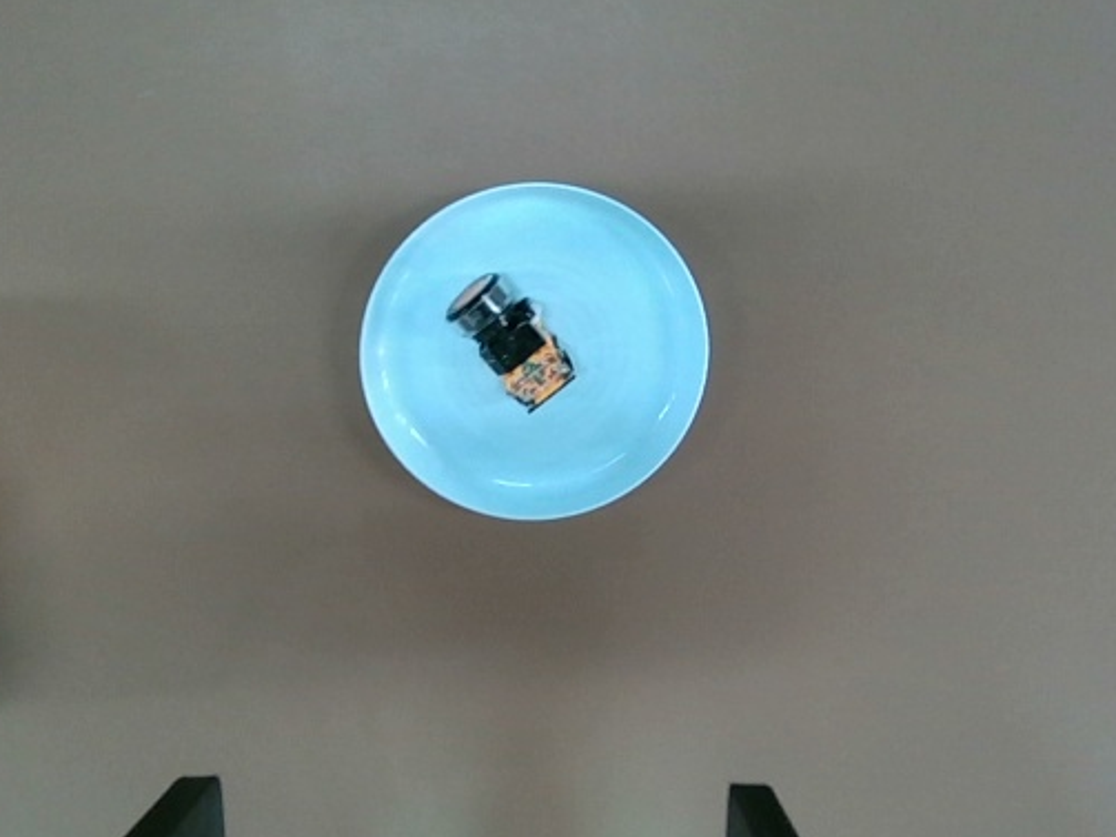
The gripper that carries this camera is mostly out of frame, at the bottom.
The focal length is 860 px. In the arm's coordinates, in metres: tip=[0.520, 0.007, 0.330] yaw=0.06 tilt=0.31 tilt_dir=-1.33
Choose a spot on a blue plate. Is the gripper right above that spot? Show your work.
Blue plate: at (611, 287)
Going straight down, the gripper lands at: (478, 352)
Error right in the picture ≈ 0.072 m
Error up in the picture ≈ 0.034 m
Picture right, in the arm's axes = (cos(yaw), sin(yaw)) = (cos(0.06), sin(0.06)) = (0.998, 0.060)
Picture up, in the arm's axes = (-sin(yaw), cos(yaw)) = (-0.060, 0.998)
Move = error right × picture right + error up × picture up = 0.072 × (0.998, 0.060) + 0.034 × (-0.060, 0.998) = (0.070, 0.038) m
Goal = tip + move = (0.520, 0.007) + (0.070, 0.038) = (0.590, 0.045) m
Distance to move = √(0.070² + 0.038²) = 0.080 m
Lined up (within 0.02 m)? 0.080 ≥ 0.02, so no
